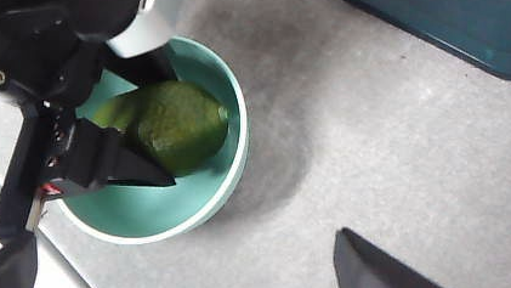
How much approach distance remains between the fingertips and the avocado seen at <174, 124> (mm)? 153 mm from the fingertips.
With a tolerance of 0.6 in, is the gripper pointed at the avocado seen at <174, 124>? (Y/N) N
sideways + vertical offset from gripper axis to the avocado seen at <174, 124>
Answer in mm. Move the gripper 6 mm left and 32 mm down.
